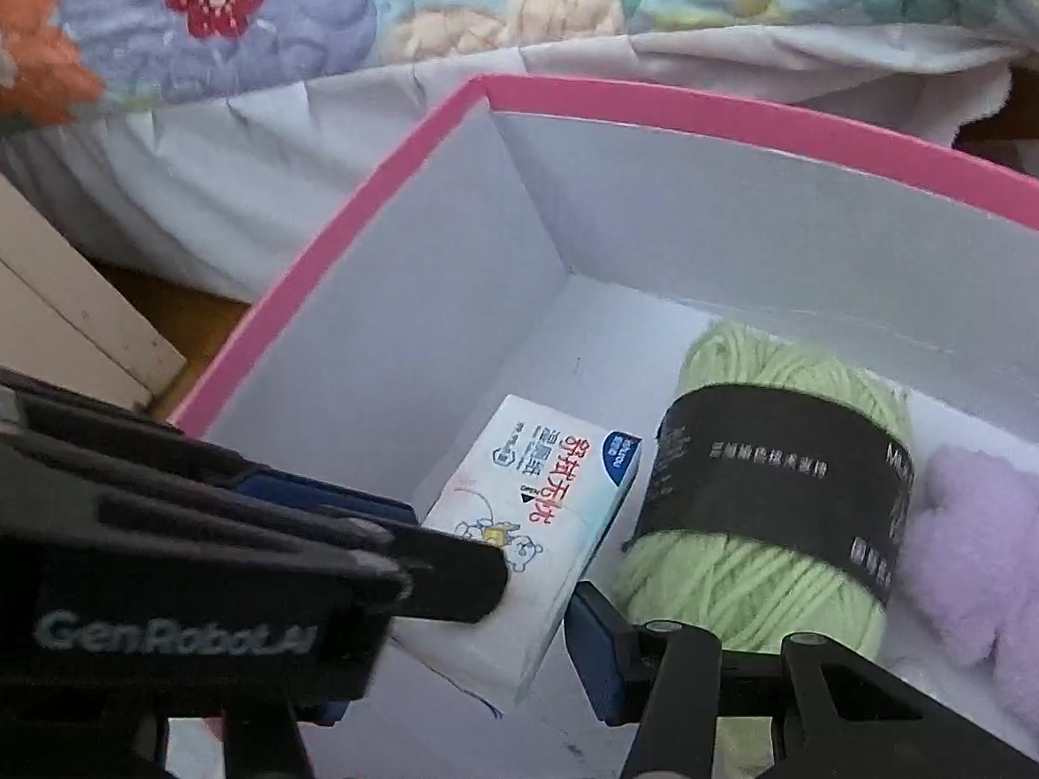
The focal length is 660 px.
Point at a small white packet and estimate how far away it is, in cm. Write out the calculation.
Pixel: (540, 485)
Edges: (434, 506), (578, 579)
Span in the image = sqrt((578 - 434)**2 + (579 - 506)**2) = 161 px
Physical span ~ 3.7 cm
Distance from the camera = focal length * physical span / span in the image = 660 * 3.7 / 161 = 15.2 cm
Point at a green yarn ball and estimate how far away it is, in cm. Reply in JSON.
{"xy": [751, 593], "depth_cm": 11.9}
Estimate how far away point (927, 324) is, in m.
0.148
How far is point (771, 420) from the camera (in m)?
0.136
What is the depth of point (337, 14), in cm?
23.0
